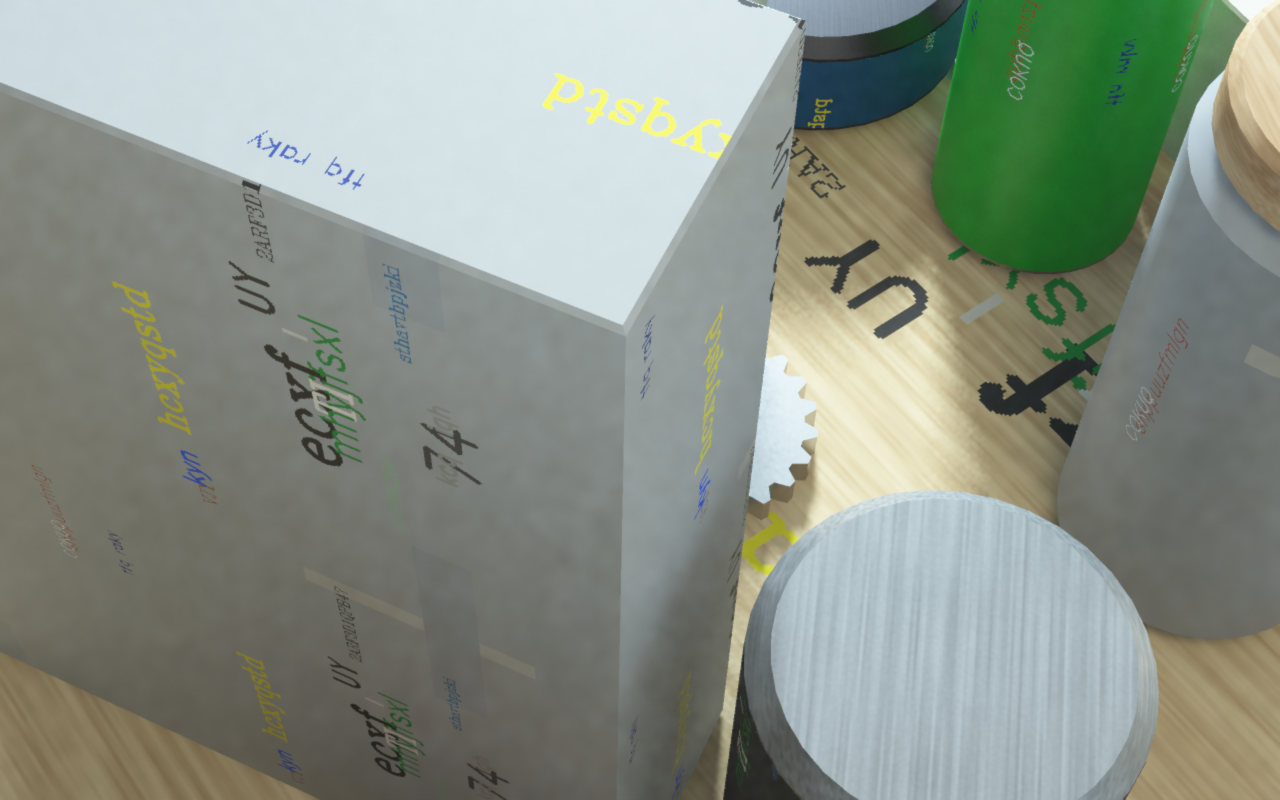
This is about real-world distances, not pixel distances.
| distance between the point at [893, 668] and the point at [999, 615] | 2.0 cm |
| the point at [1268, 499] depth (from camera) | 40.3 cm |
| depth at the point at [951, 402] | 49.4 cm |
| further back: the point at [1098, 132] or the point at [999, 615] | the point at [1098, 132] |
